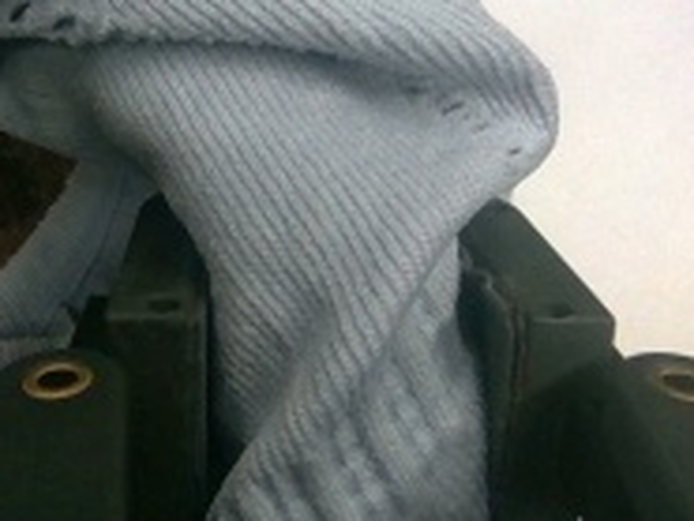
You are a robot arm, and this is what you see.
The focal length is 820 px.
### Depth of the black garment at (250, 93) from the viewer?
I can't find the black garment in this picture.

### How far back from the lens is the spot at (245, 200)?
It's about 8.5 cm away.

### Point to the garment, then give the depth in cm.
(335, 129), 8.8 cm

